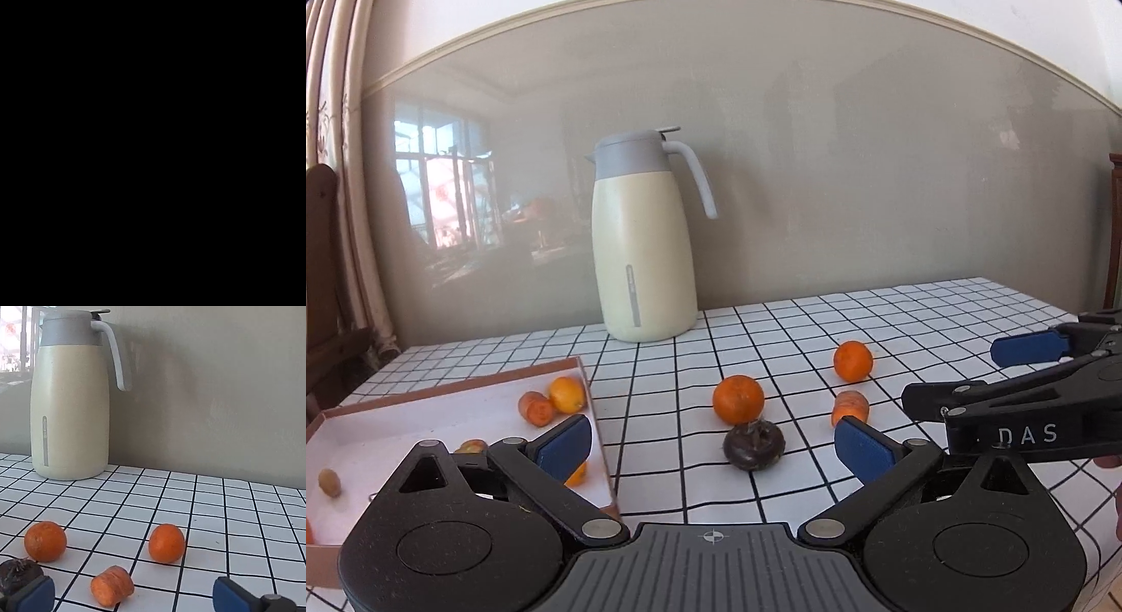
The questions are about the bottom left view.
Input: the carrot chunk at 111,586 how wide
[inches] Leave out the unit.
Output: 1.4
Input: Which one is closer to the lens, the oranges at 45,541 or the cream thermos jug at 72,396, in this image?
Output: oranges
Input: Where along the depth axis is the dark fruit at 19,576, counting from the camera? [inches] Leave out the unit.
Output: 9.8
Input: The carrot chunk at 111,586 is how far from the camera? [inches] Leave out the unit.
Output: 9.9
